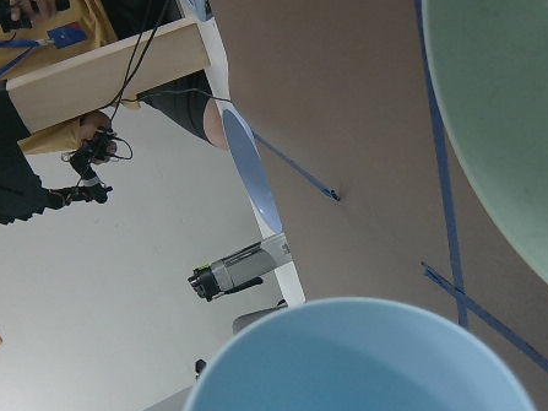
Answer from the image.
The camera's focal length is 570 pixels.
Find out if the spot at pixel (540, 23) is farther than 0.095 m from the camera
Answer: Yep.
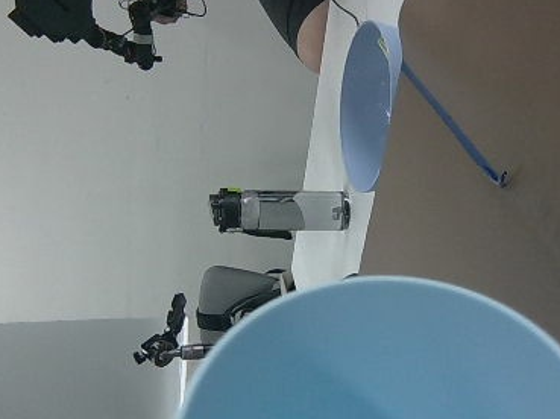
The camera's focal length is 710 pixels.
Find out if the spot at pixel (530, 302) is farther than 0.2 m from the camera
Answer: Yep.
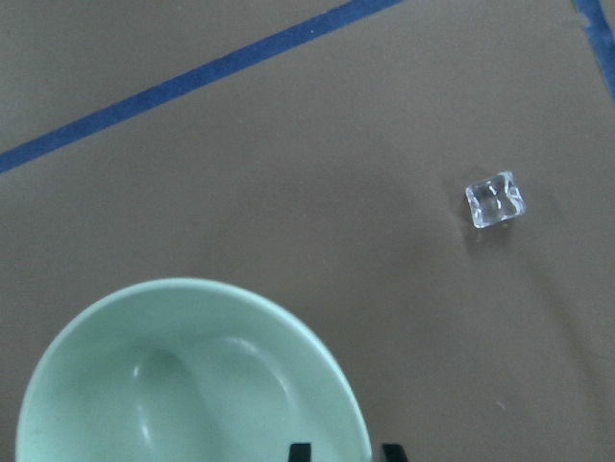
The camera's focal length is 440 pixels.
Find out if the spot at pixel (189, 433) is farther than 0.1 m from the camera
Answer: Yep.
